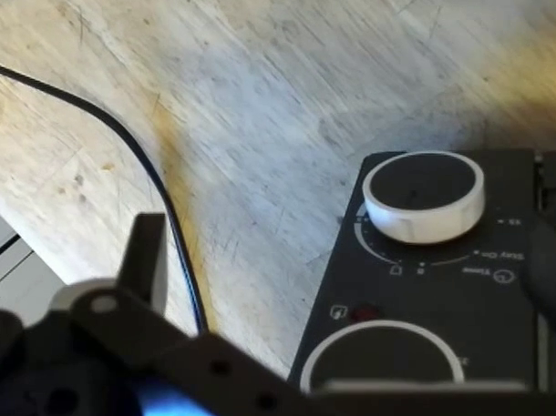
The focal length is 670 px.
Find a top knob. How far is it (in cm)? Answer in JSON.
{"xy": [427, 183], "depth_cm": 23.7}
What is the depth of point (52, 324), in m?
0.116
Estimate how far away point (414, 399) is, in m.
0.092
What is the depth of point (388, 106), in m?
0.311
